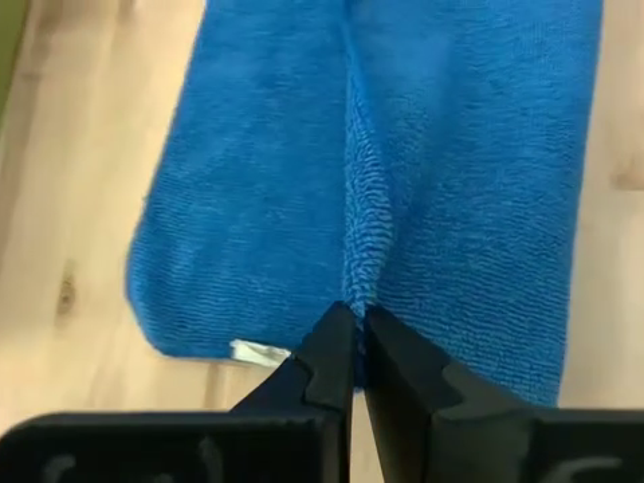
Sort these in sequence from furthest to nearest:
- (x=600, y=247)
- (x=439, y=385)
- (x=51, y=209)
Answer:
(x=51, y=209) → (x=600, y=247) → (x=439, y=385)

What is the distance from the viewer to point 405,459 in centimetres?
6.8

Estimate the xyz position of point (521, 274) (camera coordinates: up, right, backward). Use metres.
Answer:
(-0.011, 0.067, -0.146)

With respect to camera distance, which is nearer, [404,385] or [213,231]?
[404,385]

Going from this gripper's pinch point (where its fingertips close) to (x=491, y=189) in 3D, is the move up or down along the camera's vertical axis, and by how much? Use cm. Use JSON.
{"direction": "up", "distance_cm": 3.8}

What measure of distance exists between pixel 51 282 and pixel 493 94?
0.19 metres

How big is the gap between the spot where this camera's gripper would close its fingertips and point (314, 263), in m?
0.06

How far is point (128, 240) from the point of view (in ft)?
0.59

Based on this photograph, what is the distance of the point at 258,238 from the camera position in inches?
6.59

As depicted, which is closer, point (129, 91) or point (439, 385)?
point (439, 385)

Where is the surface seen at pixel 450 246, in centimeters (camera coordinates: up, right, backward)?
(-0.2, 4.4, -15.1)

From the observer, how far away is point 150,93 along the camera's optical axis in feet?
0.64

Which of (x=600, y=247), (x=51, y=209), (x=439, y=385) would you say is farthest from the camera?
(x=51, y=209)

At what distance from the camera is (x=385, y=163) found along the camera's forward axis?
0.520 ft

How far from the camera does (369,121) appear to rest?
0.535ft

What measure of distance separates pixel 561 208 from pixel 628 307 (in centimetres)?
4.2

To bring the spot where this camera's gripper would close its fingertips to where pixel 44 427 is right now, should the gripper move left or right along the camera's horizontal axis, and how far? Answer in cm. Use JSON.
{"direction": "left", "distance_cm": 3.1}

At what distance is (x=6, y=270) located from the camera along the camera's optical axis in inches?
7.26

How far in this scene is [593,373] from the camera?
0.15 meters

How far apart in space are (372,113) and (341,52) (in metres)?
0.04

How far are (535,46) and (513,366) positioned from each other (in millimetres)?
120

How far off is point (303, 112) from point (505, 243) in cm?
9.3

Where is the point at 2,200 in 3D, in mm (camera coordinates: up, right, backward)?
(19, -145, -193)

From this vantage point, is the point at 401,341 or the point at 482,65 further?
the point at 482,65

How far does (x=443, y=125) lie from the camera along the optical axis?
16.3 cm

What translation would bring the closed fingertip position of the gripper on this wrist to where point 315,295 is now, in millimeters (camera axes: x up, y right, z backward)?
(0, -11, -50)

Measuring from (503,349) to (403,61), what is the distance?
114 mm
